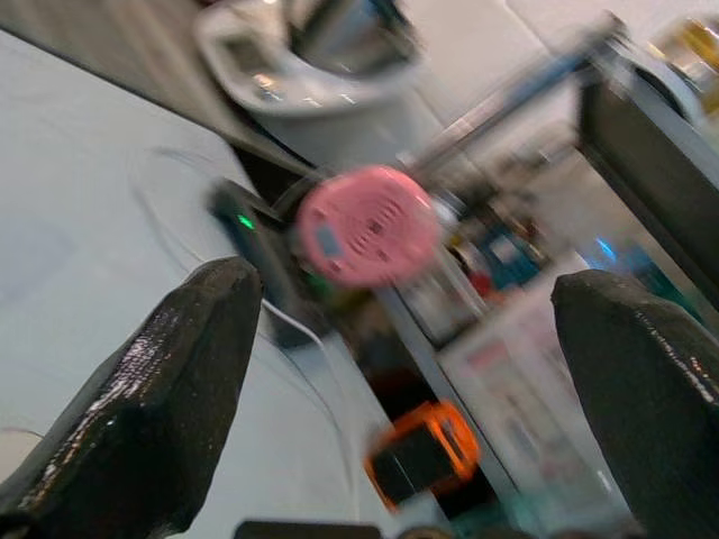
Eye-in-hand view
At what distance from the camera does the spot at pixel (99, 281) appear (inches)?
12.1 in
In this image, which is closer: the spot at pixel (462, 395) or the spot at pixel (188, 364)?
The spot at pixel (188, 364)
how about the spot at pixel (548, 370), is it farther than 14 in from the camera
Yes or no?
Yes
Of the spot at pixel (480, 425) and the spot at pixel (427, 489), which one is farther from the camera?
The spot at pixel (480, 425)
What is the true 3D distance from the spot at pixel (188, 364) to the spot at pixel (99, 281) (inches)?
11.3 in
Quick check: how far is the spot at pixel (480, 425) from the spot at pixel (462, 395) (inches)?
1.4 in
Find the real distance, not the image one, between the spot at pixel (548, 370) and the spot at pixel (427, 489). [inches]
6.7 in
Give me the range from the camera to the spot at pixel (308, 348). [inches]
18.5 in
